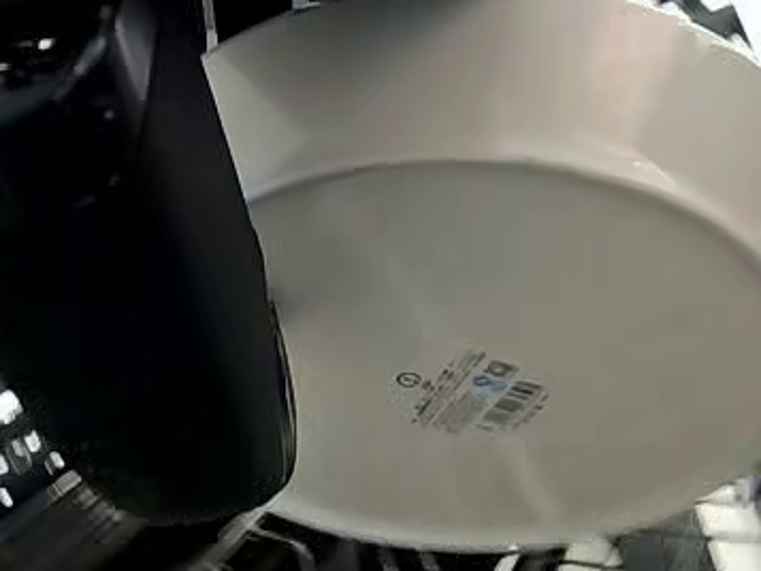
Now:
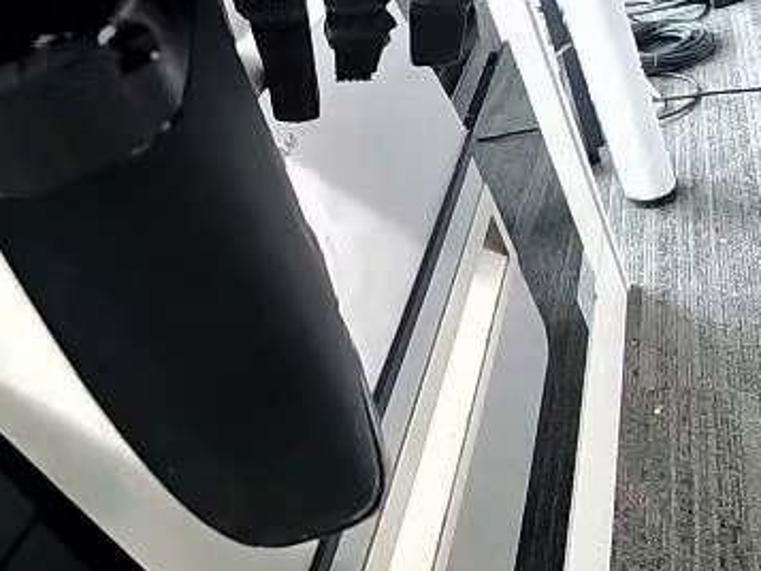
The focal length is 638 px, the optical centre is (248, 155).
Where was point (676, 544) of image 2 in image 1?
out of view
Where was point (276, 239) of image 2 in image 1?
on the gripper
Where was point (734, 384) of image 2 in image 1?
out of view
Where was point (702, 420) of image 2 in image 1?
out of view
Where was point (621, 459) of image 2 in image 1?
out of view
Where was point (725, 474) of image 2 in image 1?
out of view
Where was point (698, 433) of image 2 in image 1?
out of view
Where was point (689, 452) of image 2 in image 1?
out of view
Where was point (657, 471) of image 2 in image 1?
out of view
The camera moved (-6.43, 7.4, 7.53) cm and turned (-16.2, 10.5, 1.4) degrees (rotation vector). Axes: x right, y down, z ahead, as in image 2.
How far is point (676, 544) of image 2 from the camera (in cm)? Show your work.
Same point in image 1: out of view, so can't triangulate
Depth by eye ≈ 52.1 cm
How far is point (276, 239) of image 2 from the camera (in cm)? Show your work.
Same point in image 1: it moves with the camera, so can't triangulate
Depth by eye ≈ 7.0 cm
